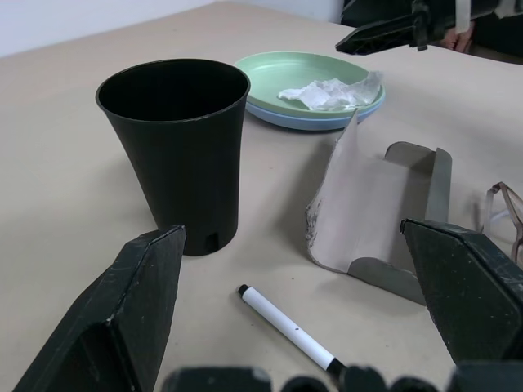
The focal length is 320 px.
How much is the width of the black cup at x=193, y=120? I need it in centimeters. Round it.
6 centimeters.
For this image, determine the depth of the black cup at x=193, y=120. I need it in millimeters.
150 millimeters.
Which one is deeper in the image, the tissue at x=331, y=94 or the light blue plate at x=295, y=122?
The tissue.
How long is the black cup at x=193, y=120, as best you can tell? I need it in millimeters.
116 millimeters.
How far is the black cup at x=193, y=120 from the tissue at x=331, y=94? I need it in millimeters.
279 millimeters.
